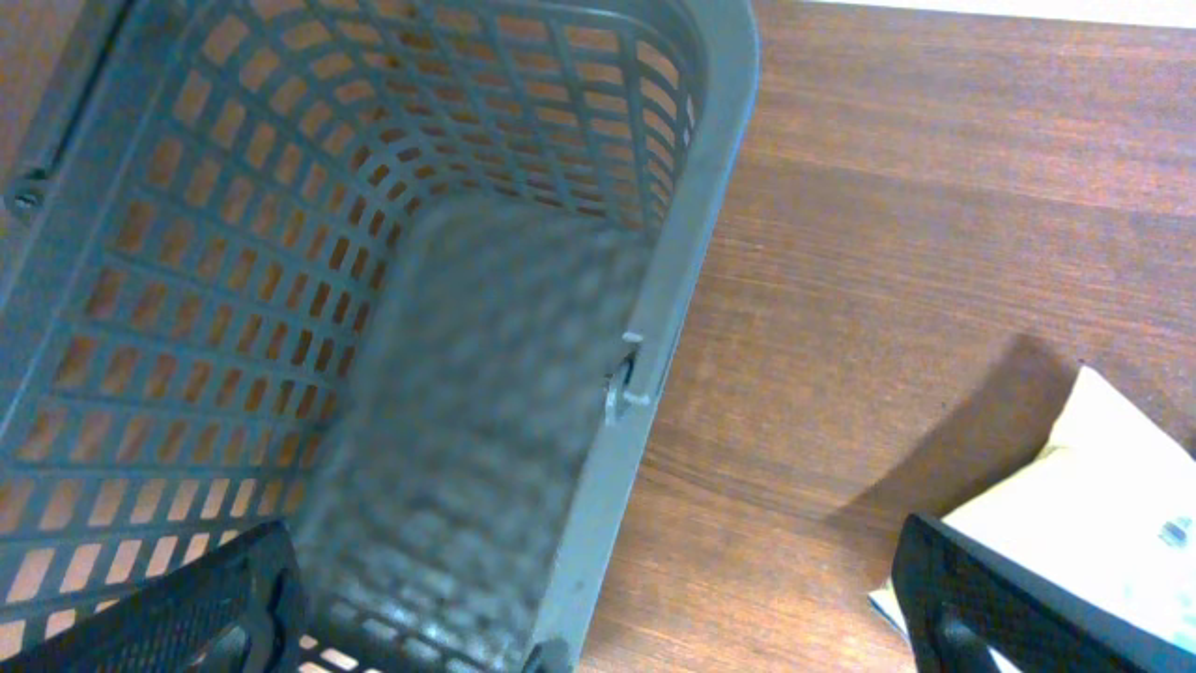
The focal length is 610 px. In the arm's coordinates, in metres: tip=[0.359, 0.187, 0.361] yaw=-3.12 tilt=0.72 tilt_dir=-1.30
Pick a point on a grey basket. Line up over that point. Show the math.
Grey basket: at (363, 199)
Where the gripper would land: (703, 499)
Gap right in the picture ≈ -0.241 m
Gap up in the picture ≈ 0.218 m
Picture right, in the arm's axes = (cos(yaw), sin(yaw)) = (cos(-3.12), sin(-3.12)) = (-1.000, -0.022)
Picture up, in the arm's axes = (-sin(yaw), cos(yaw)) = (0.022, -1.000)
Move = gap right * picture right + gap up * picture up = -0.241 * (-1.000, -0.022) + 0.218 * (0.022, -1.000) = (0.246, -0.213) m
Goal = tip + move = (0.359, 0.187) + (0.246, -0.213) = (0.605, -0.026) m
Distance to move = sqrt(0.246^2 + (-0.213)^2) = 0.325 m
Lined up already (within 0.02 m)? 0.325 >= 0.02, so no
